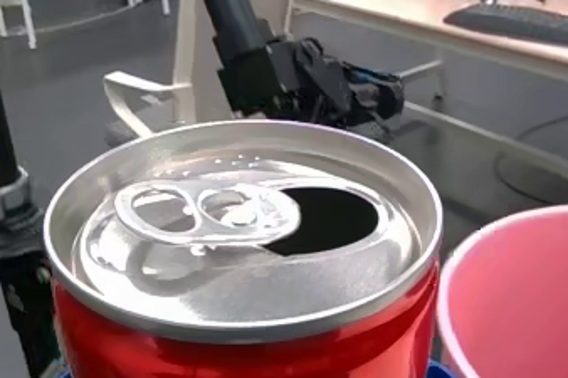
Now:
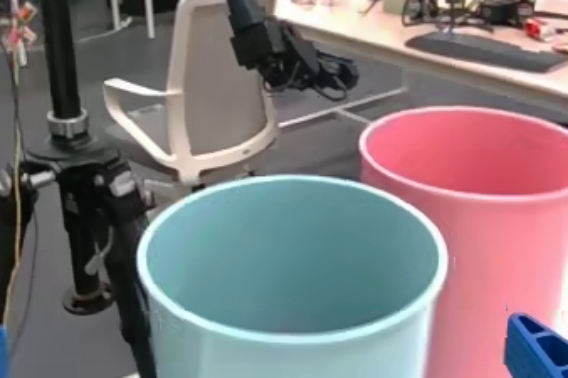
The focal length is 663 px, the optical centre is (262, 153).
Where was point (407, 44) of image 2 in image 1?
[446, 20]
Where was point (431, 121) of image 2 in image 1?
[549, 232]
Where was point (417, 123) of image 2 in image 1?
[527, 237]
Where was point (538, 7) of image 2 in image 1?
out of view
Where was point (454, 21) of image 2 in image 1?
out of view
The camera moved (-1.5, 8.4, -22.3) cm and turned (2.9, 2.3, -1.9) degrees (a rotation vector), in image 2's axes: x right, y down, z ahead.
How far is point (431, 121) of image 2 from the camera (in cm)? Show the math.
Match in image 1: (549, 232)
Lens distortion: small
With the camera's turn undone = (549, 232) rotated by (-2.9, -2.3, 1.9) degrees = (517, 274)
Disparity in y = 274 - 121 = 153 px
Pixels from centre = 274 - 153 = 121 px
Depth = (focal length · move down - pixels from centre · move ahead) / disparity = (663 · 8.4 - 121 · (-22.3)) / 153 = (5569.2 - (-2698.3)) / 153 = 8267.5 / 153 = 54.0 cm
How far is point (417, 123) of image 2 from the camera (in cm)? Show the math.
Match in image 1: (527, 237)
Lens distortion: small
With the camera's turn undone = (527, 237) rotated by (-2.9, -2.3, 1.9) degrees = (495, 278)
Disparity in y = 278 - 123 = 155 px
Pixels from centre = 278 - 153 = 125 px
Depth = (focal length · move down - pixels from centre · move ahead) / disparity = (663 · 8.4 - 125 · (-22.3)) / 155 = (5569.2 - (-2787.5)) / 155 = 8356.7 / 155 = 53.9 cm
